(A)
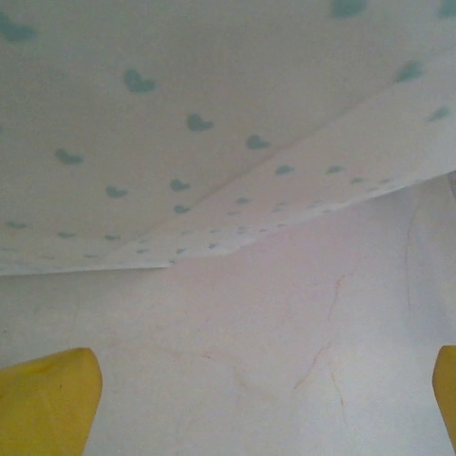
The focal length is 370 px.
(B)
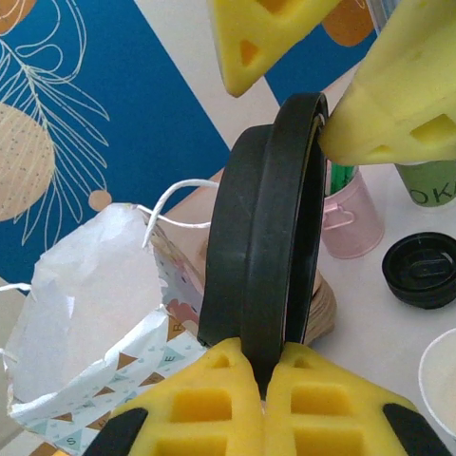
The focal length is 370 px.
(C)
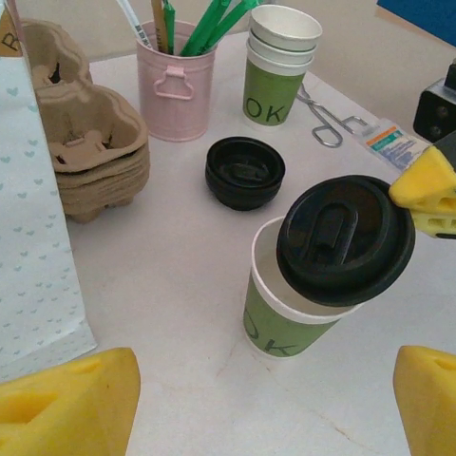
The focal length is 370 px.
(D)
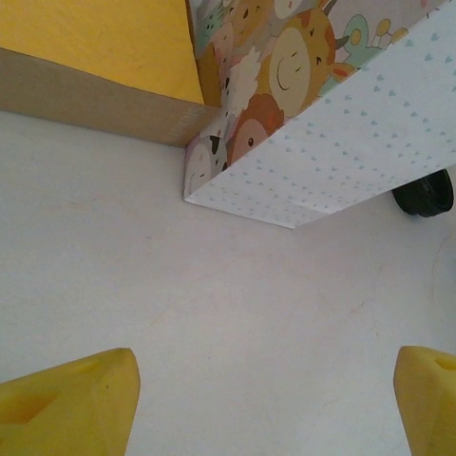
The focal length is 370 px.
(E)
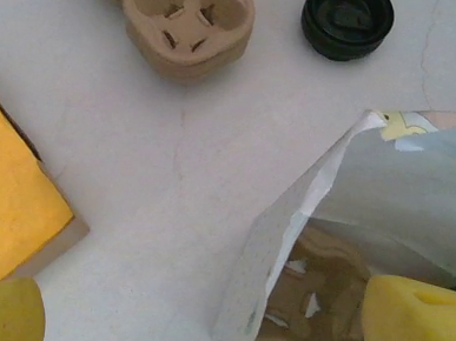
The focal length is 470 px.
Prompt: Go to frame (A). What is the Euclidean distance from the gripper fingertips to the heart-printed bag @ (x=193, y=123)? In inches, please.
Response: Distance from the claw tips to the heart-printed bag @ (x=193, y=123) is estimated at 3 inches.

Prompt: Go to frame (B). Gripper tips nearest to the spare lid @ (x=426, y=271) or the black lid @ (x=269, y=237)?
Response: Of the spare lid @ (x=426, y=271) and the black lid @ (x=269, y=237), the fingers are closer to the black lid.

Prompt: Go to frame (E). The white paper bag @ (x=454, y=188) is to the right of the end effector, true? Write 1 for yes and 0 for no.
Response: 1

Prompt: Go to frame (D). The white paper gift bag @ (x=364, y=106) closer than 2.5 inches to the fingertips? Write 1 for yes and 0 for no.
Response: 0

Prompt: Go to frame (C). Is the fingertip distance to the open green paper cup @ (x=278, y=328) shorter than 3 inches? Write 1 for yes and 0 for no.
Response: 0

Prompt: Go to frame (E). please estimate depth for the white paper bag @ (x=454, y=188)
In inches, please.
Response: The image puts the white paper bag @ (x=454, y=188) at a depth of 10 inches.

